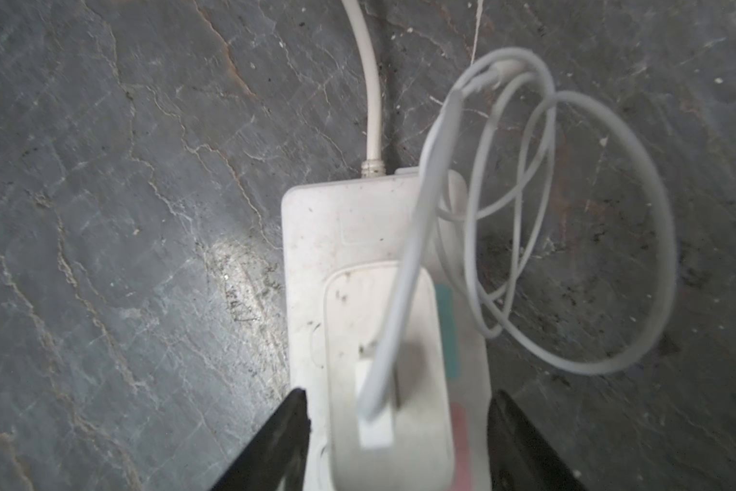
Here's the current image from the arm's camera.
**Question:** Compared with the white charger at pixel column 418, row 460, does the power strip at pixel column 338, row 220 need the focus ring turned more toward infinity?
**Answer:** yes

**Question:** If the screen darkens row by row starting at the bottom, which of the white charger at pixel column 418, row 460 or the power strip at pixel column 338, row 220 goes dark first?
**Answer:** the white charger

